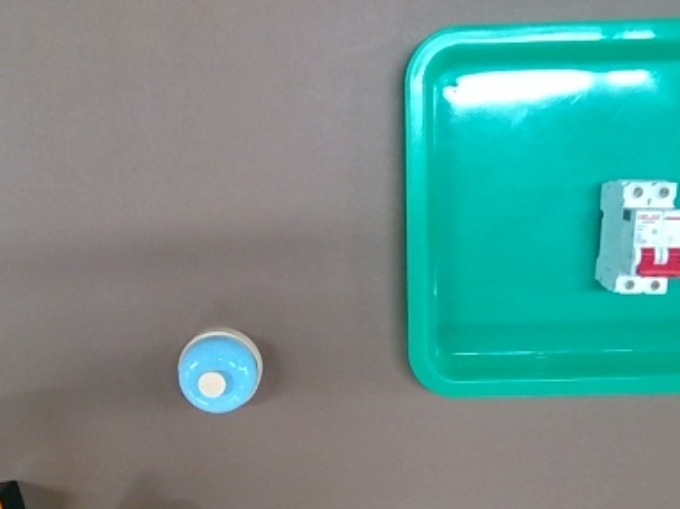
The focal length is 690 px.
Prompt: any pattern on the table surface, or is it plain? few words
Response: plain, no pattern

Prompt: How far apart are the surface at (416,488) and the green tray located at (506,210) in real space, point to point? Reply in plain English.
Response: That's roughly 23.6 cm.

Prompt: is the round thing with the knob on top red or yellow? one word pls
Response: Blue

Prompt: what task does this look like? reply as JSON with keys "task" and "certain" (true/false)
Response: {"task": "tabletop pick and place with a tray", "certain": false}

